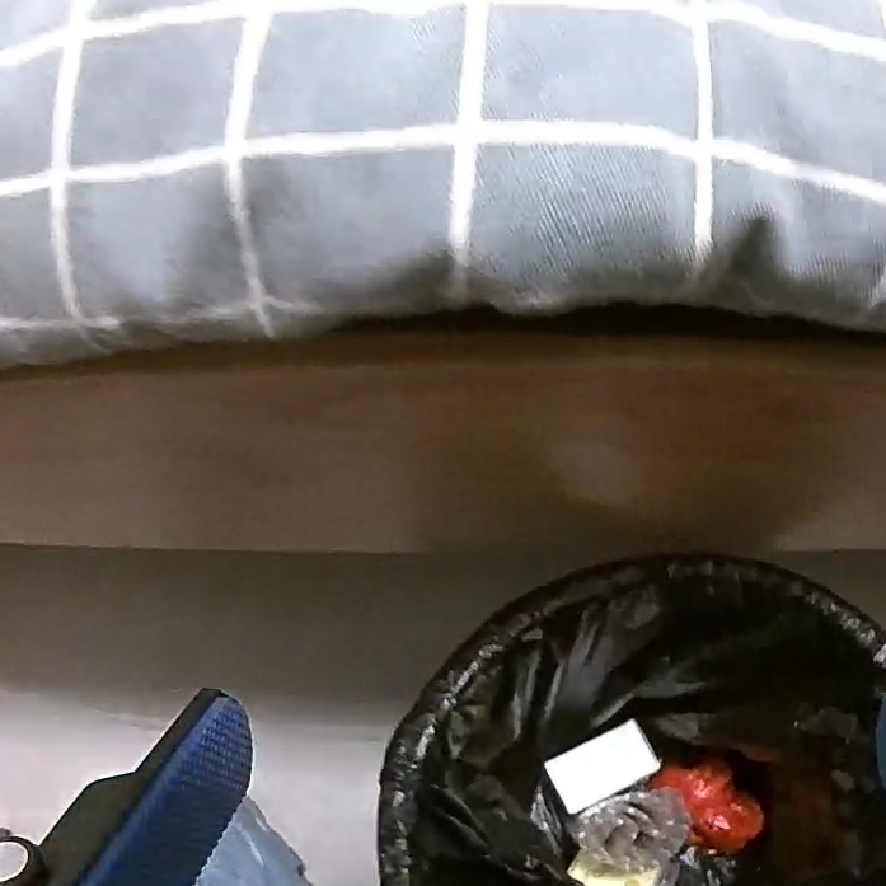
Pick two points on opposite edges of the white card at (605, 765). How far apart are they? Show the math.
Physical span ≈ 7.0 cm
Opposite edges: (557, 790), (648, 744)
Span in the image = √((648 - 557)² + (790 - 744)²) = 102 px
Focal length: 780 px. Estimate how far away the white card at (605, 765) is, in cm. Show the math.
Distance from the camera = focal length · physical span / span in the image = 780 · 7.0 / 102 = 53.5 cm
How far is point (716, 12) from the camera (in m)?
0.149
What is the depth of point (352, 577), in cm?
61.4
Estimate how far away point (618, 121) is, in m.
0.145
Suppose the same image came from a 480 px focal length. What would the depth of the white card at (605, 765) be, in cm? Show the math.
Distance from the camera = focal length · physical span / span in the image = 480 · 7.0 / 102 = 32.9 cm
